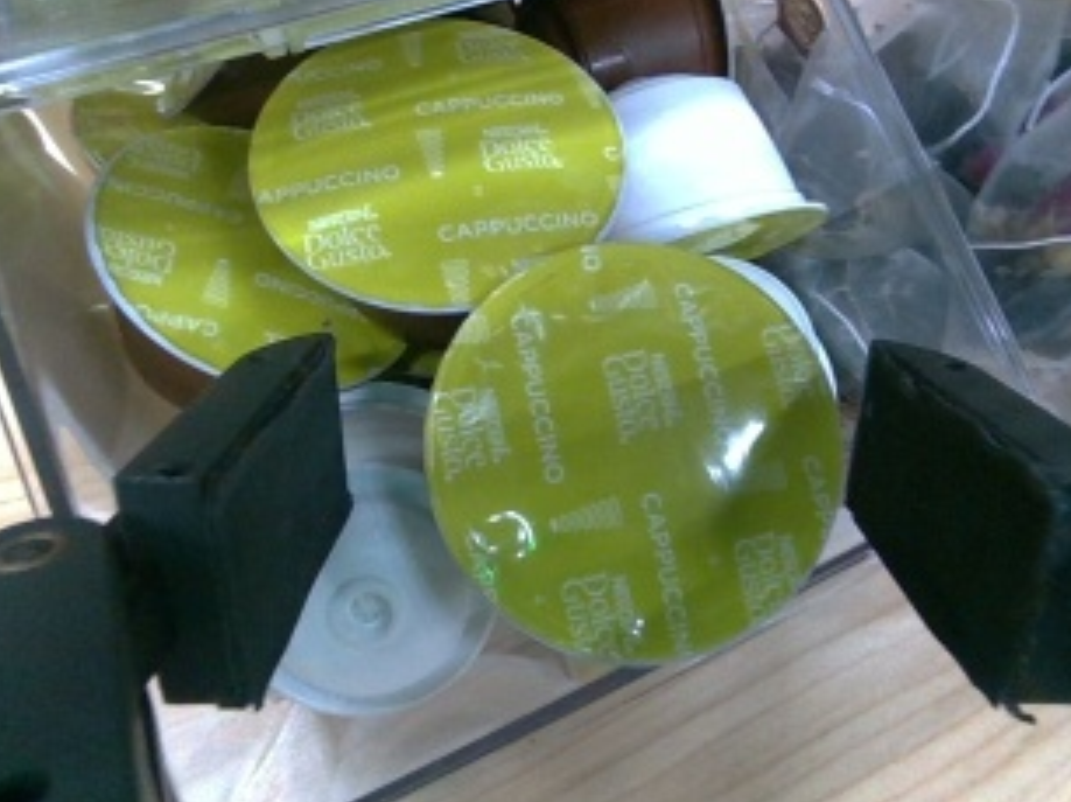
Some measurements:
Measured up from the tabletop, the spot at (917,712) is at 0.0 centimetres.
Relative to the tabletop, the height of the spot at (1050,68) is 7.6 centimetres.
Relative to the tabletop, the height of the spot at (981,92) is 7.5 centimetres.
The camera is 17.2 centimetres above the tabletop.
